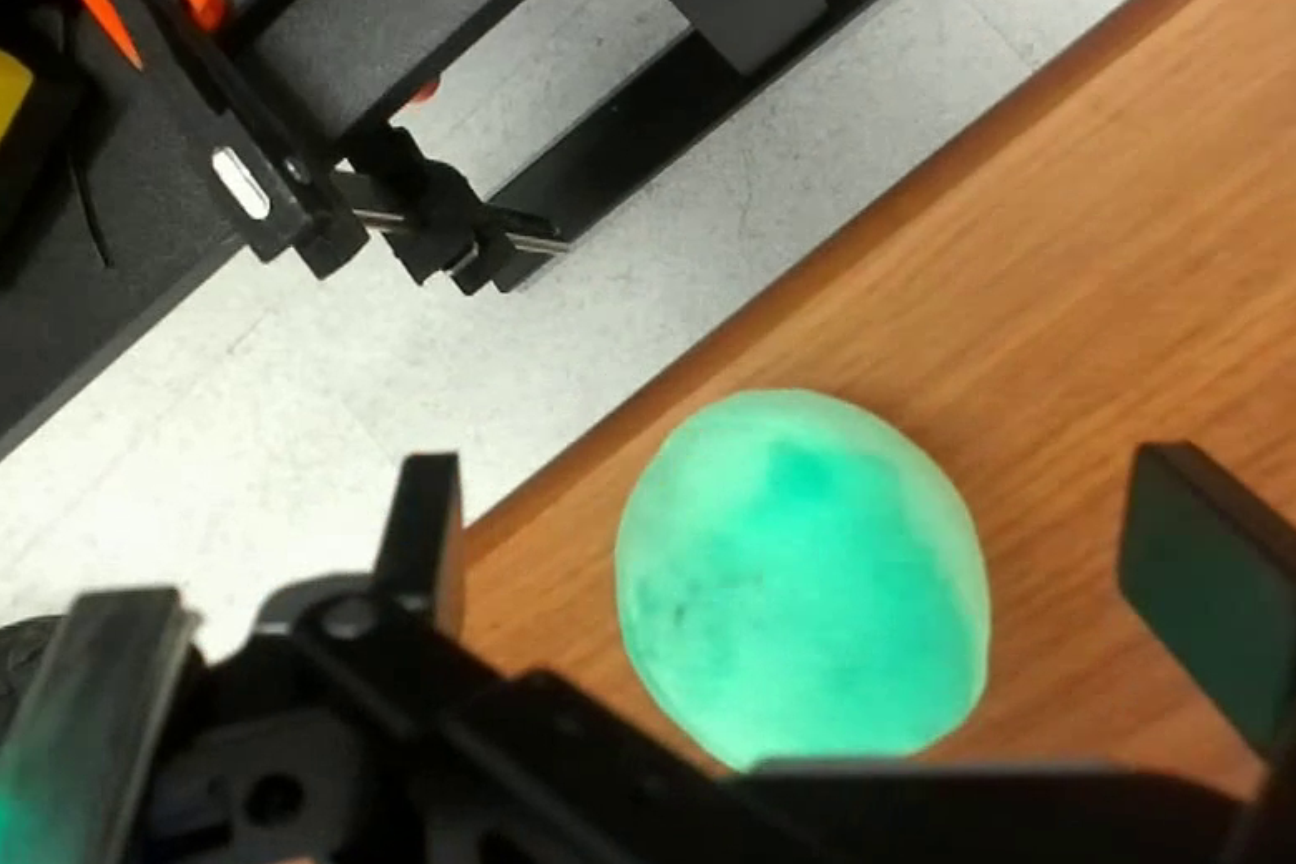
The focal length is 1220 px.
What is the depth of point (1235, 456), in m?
0.231
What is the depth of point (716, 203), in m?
1.051
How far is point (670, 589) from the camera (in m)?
0.222
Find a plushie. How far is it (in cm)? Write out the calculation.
Location: (803, 577)
Edge pixels: (614, 592), (984, 559)
Size in pixels = sqrt((984 - 614)^2 + (592 - 559)^2) = 371 px
Physical size: about 6.9 cm
Depth = focal length * physical size / size in pixels = 1220 * 6.9 / 371 = 22.7 cm
